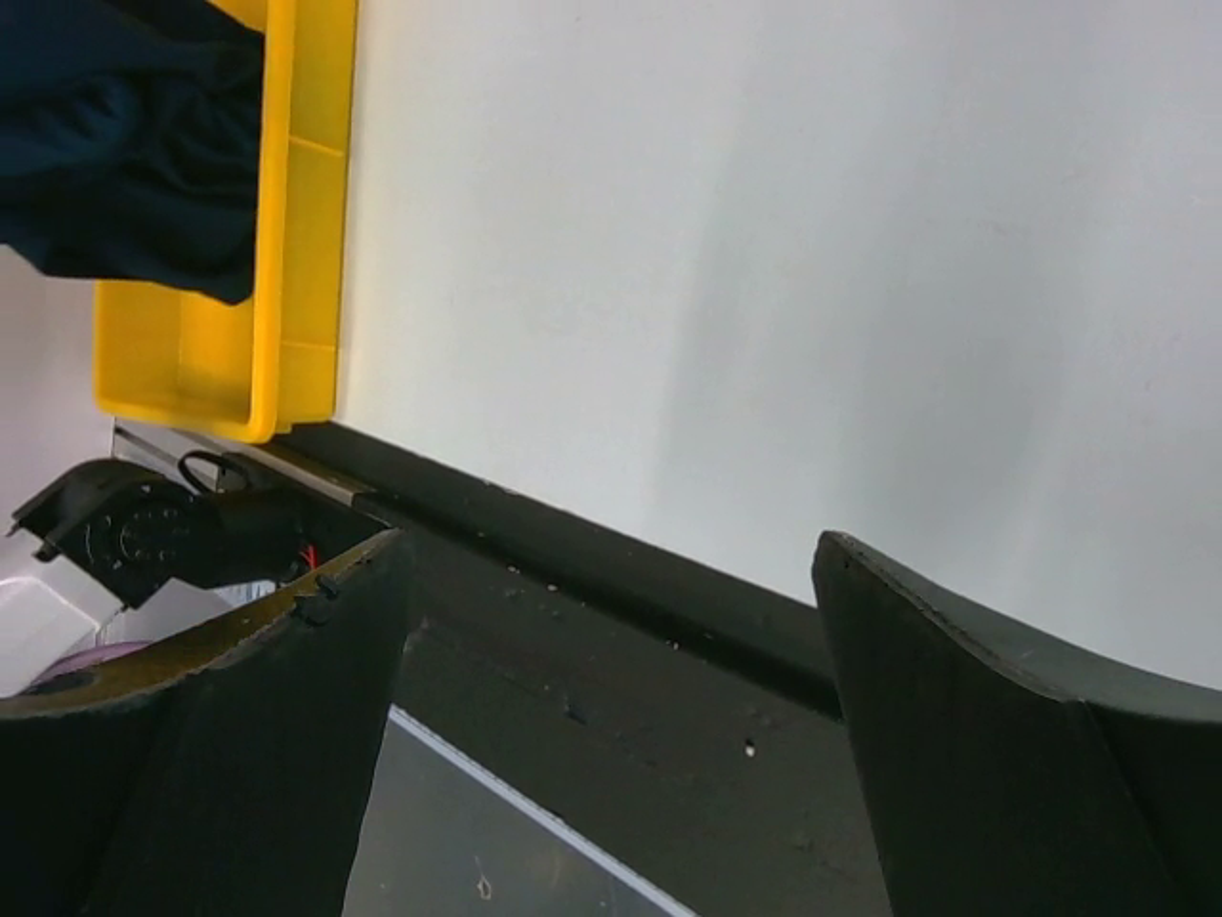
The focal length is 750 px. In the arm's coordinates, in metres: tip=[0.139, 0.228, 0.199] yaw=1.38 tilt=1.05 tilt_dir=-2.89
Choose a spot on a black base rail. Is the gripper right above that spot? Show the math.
Black base rail: at (573, 650)
Where the gripper would land: (897, 510)
Offset right in the image ≈ -0.163 m
Offset up in the image ≈ -0.076 m
Image right, in the arm's axes = (cos(yaw), sin(yaw)) = (cos(1.38), sin(1.38)) = (0.190, 0.982)
Image up, in the arm's axes = (-sin(yaw), cos(yaw)) = (-0.982, 0.190)
Move = offset right * image right + offset up * image up = -0.163 * (0.190, 0.982) + (-0.076) * (-0.982, 0.190) = (0.044, -0.175) m
New position = tip + move = (0.139, 0.228) + (0.044, -0.175) = (0.183, 0.053) m
Distance to move = sqrt(0.044^2 + (-0.175)^2) = 0.180 m
Lined up (within 0.02 m)? 0.180 >= 0.02, so no
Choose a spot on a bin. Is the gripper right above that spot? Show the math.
Bin: at (287, 249)
Where the gripper would land: (897, 510)
Offset right in the image ≈ -0.342 m
Offset up in the image ≈ 0.153 m
Image right, in the arm's axes = (cos(yaw), sin(yaw)) = (cos(1.38), sin(1.38)) = (0.190, 0.982)
Image up, in the arm's axes = (-sin(yaw), cos(yaw)) = (-0.982, 0.190)
Move = offset right * image right + offset up * image up = -0.342 * (0.190, 0.982) + 0.153 * (-0.982, 0.190) = (-0.215, -0.307) m
New position = tip + move = (0.139, 0.228) + (-0.215, -0.307) = (-0.076, -0.079) m
Distance to move = sqrt((-0.215)^2 + (-0.307)^2) = 0.375 m
Lined up (within 0.02 m)? 0.375 >= 0.02, so no
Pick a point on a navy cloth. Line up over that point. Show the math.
Navy cloth: at (115, 134)
Where the gripper would land: (897, 510)
Offset right in the image ≈ -0.381 m
Offset up in the image ≈ 0.205 m
Image right, in the arm's axes = (cos(yaw), sin(yaw)) = (cos(1.38), sin(1.38)) = (0.190, 0.982)
Image up, in the arm's axes = (-sin(yaw), cos(yaw)) = (-0.982, 0.190)
Move = offset right * image right + offset up * image up = -0.381 * (0.190, 0.982) + 0.205 * (-0.982, 0.190) = (-0.274, -0.335) m
New position = tip + move = (0.139, 0.228) + (-0.274, -0.335) = (-0.135, -0.107) m
Distance to move = sqrt((-0.274)^2 + (-0.335)^2) = 0.433 m
Lined up before moving (within 0.02 m)? 0.433 >= 0.02, so no
